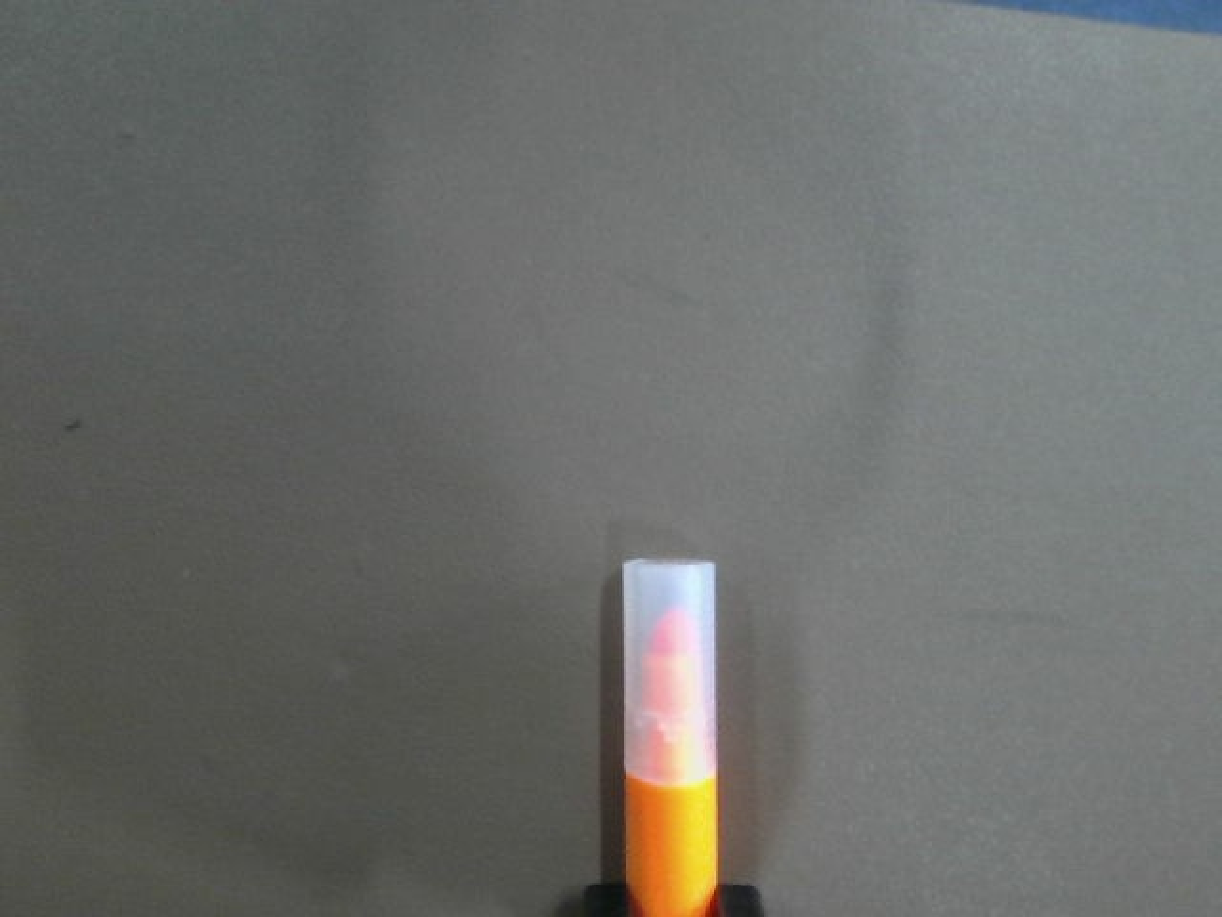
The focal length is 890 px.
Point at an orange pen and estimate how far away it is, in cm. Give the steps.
Location: (669, 593)
Edge pixels: (624, 738), (714, 736)
Apparent size = sqrt((714 - 624)^2 + (738 - 736)^2) = 90 px
Real size ≈ 1.5 cm
Distance = focal length * real size / apparent size = 890 * 1.5 / 90 = 14.8 cm
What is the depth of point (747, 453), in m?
0.159
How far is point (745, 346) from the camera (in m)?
0.160
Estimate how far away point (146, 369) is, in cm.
15.9
